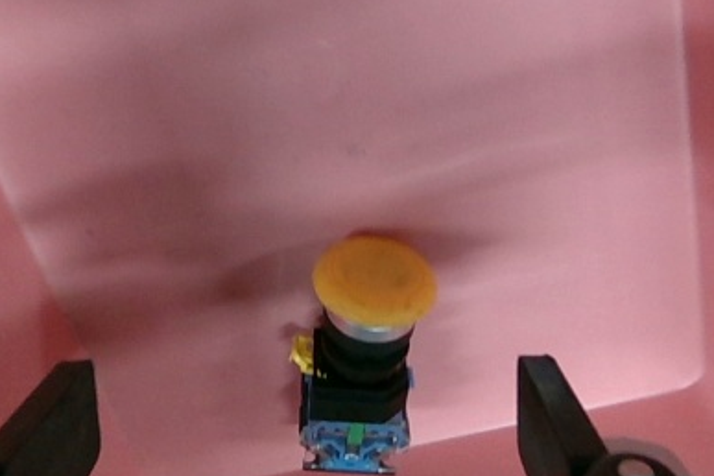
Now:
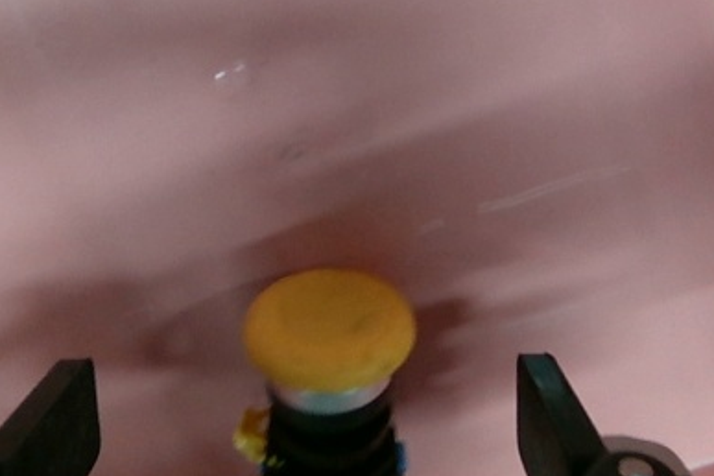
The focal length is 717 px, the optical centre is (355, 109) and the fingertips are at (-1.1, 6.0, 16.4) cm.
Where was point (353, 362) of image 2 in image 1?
[396, 308]
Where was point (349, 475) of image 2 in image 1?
[375, 387]
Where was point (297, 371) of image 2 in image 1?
[350, 309]
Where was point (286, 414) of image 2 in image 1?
[336, 336]
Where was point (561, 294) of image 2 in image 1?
[534, 257]
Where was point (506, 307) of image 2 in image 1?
[495, 267]
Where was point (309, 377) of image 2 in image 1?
[357, 314]
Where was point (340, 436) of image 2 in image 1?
[374, 359]
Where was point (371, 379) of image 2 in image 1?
[404, 318]
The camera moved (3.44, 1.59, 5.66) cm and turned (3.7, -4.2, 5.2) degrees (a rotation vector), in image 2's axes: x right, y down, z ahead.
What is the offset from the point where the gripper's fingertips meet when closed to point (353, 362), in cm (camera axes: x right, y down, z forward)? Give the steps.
Same point in image 1: (396, 308)
Lens distortion: small
With the camera's turn undone = (396, 308) rotated by (-3.7, 4.2, -5.2) degrees = (471, 353)
Shift in x = 471 - 353 = 118 px
Pixels from centre = 471 - 355 = 116 px
Depth = (focal length * move right - pixels from centre * move ahead) / shift = (717 * 3.44 - 116 * 5.66) / 118 = (2466.48 - 656.56) / 118 = 1809.92 / 118 = 15.3 cm
Right of the camera = (x - centre x) * depth / focal length = (353 - 355) * 15.3 / 717 = 0.0 cm
Down from the camera = (y - centre y) * depth / focal length = (362 - 109) * 15.3 / 717 = 5.4 cm
Offset = (right, down, depth) - fingertips = (0.0, 5.4, 15.3) - (-1.1, 6.0, 16.4) = (1.1, -0.6, -1.1) cm
Between the fingers? yes
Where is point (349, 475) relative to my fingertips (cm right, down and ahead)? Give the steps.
Same point in image 1: (375, 387)
Lens distortion: small
With the camera's turn undone = (375, 387) rotated by (-3.7, 4.2, -5.2) degrees = (457, 438)
Shift in x = 457 - 349 = 108 px
Pixels from centre = 457 - 355 = 102 px
Depth = (focal length * move right - pixels from centre * move ahead) / shift = (717 * 3.44 - 102 * 5.66) / 108 = (2466.48 - 577.32) / 108 = 1889.16 / 108 = 17.5 cm
Right of the camera = (x - centre x) * depth / focal length = (349 - 355) * 17.5 / 717 = -0.1 cm
Down from the camera = (y - centre y) * depth / focal length = (475 - 109) * 17.5 / 717 = 8.9 cm
Offset = (right, down, depth) - fingertips = (-0.1, 8.9, 17.5) - (-1.1, 6.0, 16.4) = (1.0, 2.9, 1.1) cm
Between the fingers? no
